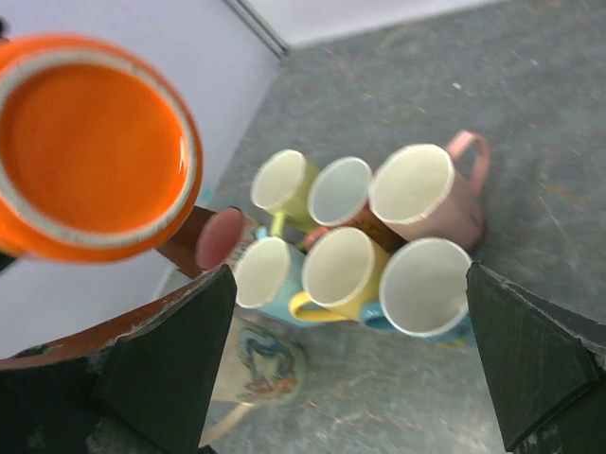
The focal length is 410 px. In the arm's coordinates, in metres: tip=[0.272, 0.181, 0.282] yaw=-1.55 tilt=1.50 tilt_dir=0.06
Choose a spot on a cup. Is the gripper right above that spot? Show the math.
Cup: pixel (424, 279)
Spot straight below the gripper: (536, 401)
Error right in the image ~ -0.051 m
Error up in the image ~ 0.093 m
Image right, in the arm's axes = (cos(yaw), sin(yaw)) = (cos(-1.55), sin(-1.55)) = (0.021, -1.000)
Image up, in the arm's axes = (-sin(yaw), cos(yaw)) = (1.000, 0.021)
Move = error right * image right + error up * image up = -0.051 * (0.021, -1.000) + 0.093 * (1.000, 0.021) = (0.092, 0.053) m
Goal = tip + move = (0.272, 0.181) + (0.092, 0.053) = (0.364, 0.234) m
Length of the move = sqrt(0.092**2 + 0.053**2) = 0.106 m
Lined up (within 0.02 m)? 0.106 >= 0.02, so no
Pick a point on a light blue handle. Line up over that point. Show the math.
Light blue handle: pixel (371, 309)
Spot straight below the gripper: (536, 401)
Error right in the image ~ -0.101 m
Error up in the image ~ 0.073 m
Image right, in the arm's axes = (cos(yaw), sin(yaw)) = (cos(-1.55), sin(-1.55)) = (0.021, -1.000)
Image up, in the arm's axes = (-sin(yaw), cos(yaw)) = (1.000, 0.021)
Move = error right * image right + error up * image up = -0.101 * (0.021, -1.000) + 0.073 * (1.000, 0.021) = (0.071, 0.103) m
Goal = tip + move = (0.272, 0.181) + (0.071, 0.103) = (0.343, 0.284) m
Length of the move = sqrt(0.071**2 + 0.103**2) = 0.125 m
Already lined up (within 0.02 m)? 0.125 >= 0.02, so no
